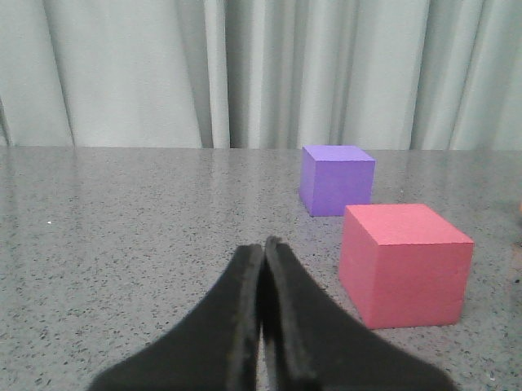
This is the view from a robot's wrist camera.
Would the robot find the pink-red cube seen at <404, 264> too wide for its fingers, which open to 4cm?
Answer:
yes
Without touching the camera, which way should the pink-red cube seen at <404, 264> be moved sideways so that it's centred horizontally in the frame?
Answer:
left
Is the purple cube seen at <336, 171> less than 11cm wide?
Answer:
yes
